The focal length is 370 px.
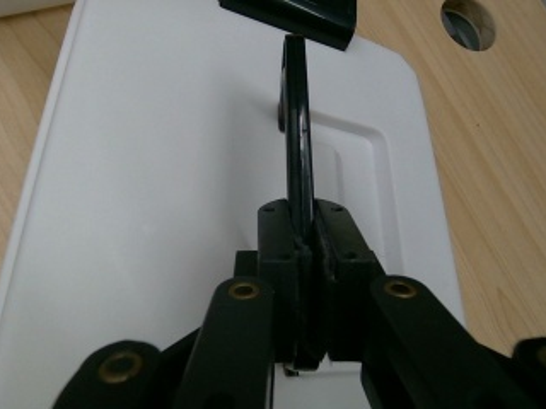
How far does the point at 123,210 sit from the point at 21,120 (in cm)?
8.4

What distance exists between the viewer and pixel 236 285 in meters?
0.07

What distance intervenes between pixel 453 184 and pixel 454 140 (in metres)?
0.03

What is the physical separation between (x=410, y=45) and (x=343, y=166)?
0.11 m

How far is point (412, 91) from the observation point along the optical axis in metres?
0.25

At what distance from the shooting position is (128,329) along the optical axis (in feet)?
0.46

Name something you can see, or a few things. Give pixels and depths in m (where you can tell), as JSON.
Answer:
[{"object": "lid", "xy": [162, 171], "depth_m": 0.173}, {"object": "handle", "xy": [296, 128]}]

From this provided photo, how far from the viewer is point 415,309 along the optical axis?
0.216 ft

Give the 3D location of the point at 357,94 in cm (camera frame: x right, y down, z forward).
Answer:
(5.3, -6.9, 23.2)

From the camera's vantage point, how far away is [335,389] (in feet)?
0.54

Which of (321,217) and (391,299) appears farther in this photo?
(321,217)

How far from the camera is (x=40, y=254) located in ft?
0.43

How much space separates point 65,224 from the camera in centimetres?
14.1

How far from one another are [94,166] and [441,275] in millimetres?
189

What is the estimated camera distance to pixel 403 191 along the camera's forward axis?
221 millimetres

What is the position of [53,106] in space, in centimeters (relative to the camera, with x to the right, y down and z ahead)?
(-9.8, -4.4, 16.3)

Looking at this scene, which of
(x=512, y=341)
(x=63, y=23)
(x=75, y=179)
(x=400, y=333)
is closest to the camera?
(x=400, y=333)

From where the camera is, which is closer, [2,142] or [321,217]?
[321,217]
